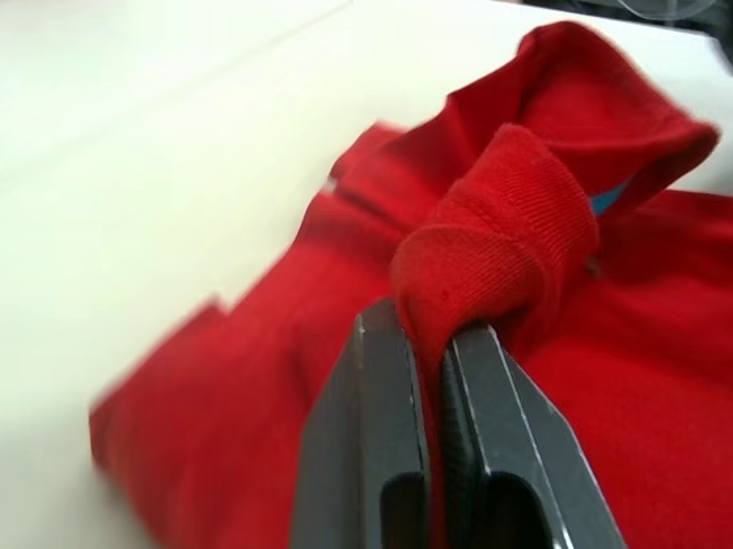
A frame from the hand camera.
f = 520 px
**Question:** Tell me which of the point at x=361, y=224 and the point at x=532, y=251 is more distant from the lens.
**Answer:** point at x=361, y=224

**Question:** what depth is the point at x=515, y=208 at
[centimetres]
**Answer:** 9.3

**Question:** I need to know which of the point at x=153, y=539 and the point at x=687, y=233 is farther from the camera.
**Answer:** point at x=687, y=233

